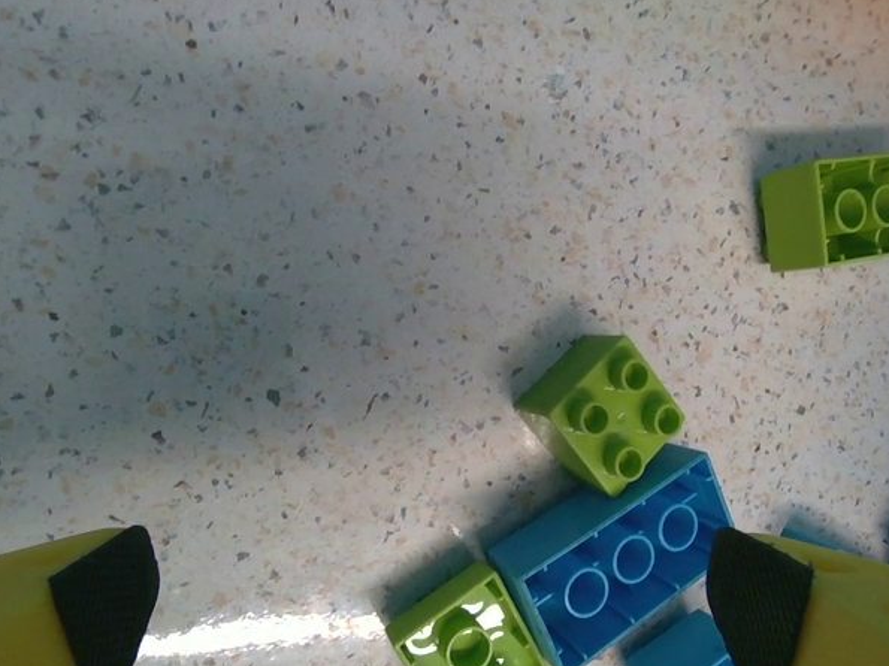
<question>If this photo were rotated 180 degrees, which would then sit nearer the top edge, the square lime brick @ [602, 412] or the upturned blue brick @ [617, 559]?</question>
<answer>The upturned blue brick</answer>
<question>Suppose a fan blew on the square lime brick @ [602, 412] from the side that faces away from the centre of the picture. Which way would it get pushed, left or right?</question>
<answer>Left</answer>
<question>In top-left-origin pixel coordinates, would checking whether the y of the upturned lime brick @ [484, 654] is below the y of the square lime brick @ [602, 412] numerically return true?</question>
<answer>No</answer>
